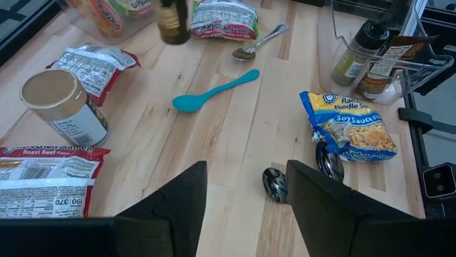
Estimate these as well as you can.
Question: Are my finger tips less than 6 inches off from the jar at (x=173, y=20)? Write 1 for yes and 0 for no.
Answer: 0

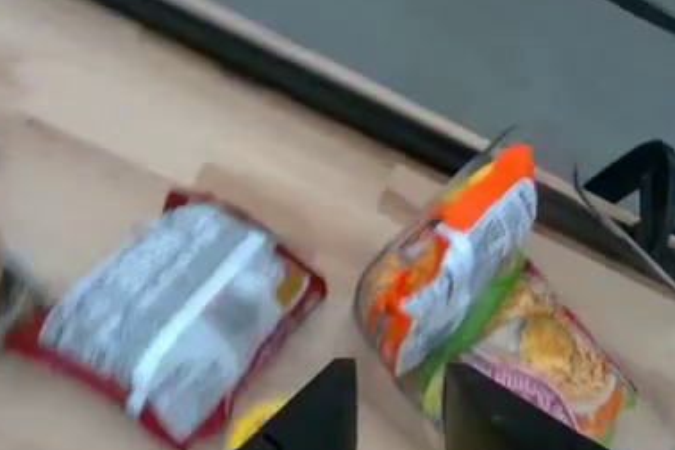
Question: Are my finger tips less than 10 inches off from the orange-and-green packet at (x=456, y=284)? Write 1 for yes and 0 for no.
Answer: 1

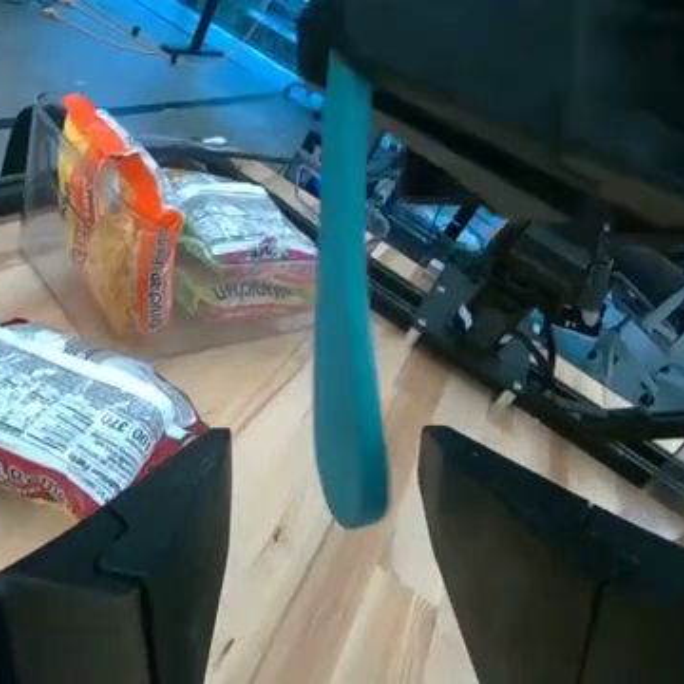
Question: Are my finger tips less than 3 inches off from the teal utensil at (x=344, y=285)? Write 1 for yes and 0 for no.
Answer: 1

